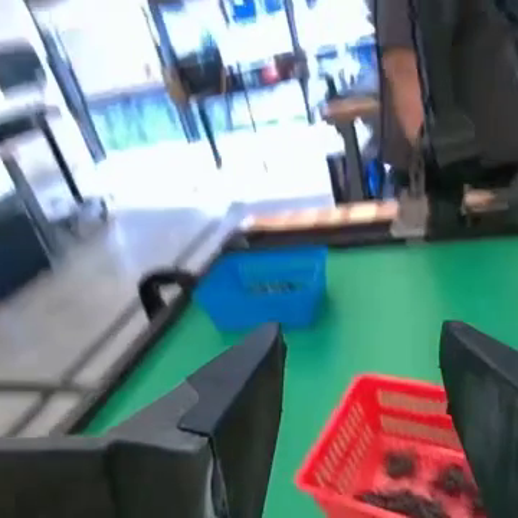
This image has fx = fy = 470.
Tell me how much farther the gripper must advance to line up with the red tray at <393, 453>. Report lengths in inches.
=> 8 inches
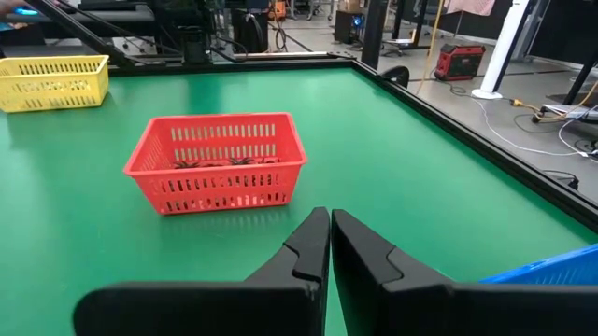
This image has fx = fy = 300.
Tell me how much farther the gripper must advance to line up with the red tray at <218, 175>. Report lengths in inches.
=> 6 inches
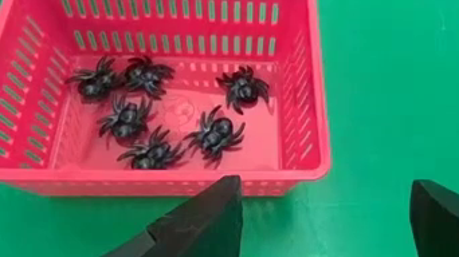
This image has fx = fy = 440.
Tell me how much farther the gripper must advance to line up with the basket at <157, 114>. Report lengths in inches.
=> 5 inches
